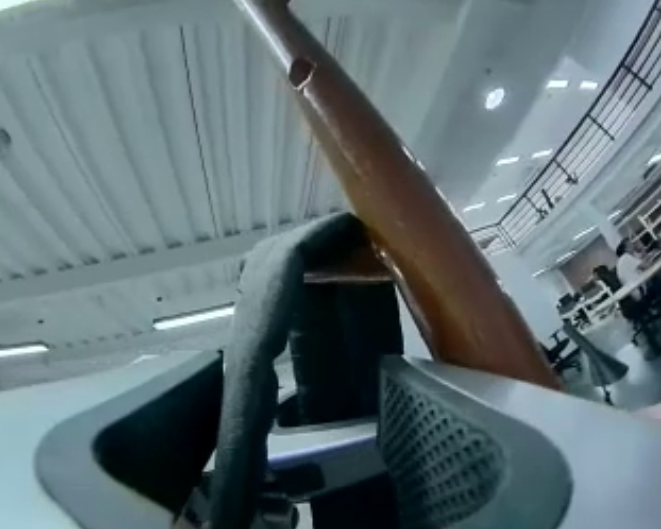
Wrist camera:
distance camera to the spot at pixel [52, 105] ... 3.6 feet.
distance camera to the spot at pixel [103, 326] ... 10.2 feet.
distance camera to the spot at pixel [432, 300] ... 0.4 feet.
distance camera to the spot at pixel [574, 264] ... 20.9 feet.
distance camera to the spot at pixel [171, 13] ... 3.2 feet.
distance camera to the spot at pixel [13, 287] ... 6.5 feet.
the spot at pixel [577, 202] depth estimate ... 17.0 feet.
the spot at pixel [432, 300] to the spot at pixel [577, 202] dist ... 22.6 feet.
